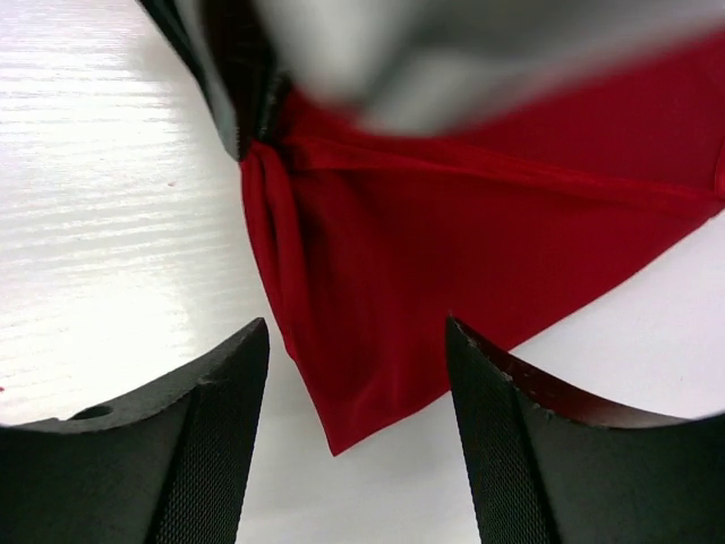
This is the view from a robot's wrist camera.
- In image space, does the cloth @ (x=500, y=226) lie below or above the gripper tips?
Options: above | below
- above
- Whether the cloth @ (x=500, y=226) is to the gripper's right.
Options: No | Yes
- Yes
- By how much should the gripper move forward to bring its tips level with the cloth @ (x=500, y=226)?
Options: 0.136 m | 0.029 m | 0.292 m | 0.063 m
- 0.063 m
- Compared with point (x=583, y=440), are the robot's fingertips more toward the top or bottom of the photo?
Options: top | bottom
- top
